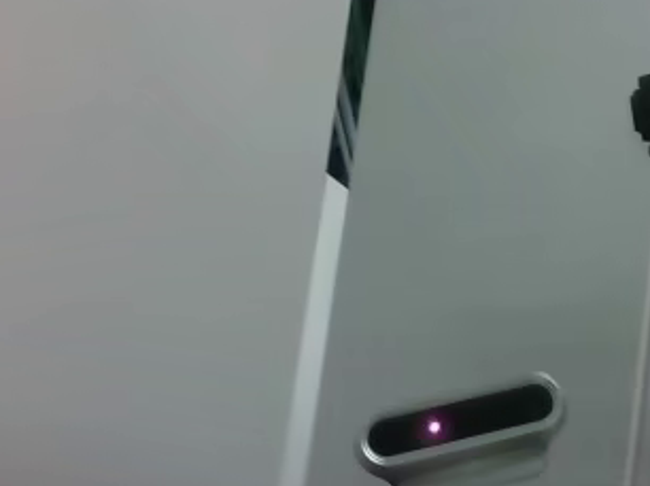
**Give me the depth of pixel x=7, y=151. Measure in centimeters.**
94

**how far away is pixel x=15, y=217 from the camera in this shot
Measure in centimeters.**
93

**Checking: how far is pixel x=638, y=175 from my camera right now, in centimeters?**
153

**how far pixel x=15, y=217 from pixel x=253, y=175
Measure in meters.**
0.17

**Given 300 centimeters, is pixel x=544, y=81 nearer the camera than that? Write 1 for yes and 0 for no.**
1

